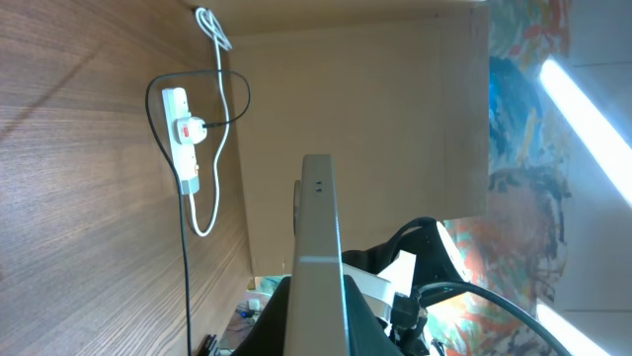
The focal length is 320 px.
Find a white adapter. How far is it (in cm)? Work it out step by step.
Position in the image: (188, 132)
Endpoints: (180, 88), (196, 190)
Span in the image = sqrt((196 - 180)^2 + (190 - 88)^2) = 103 px
Actual span: about 20.0 cm
Depth = focal length * actual span / span in the image = 320 * 20.0 / 103 = 62.1 cm
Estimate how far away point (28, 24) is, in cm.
32.9
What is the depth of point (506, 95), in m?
2.320
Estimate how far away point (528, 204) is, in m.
2.467
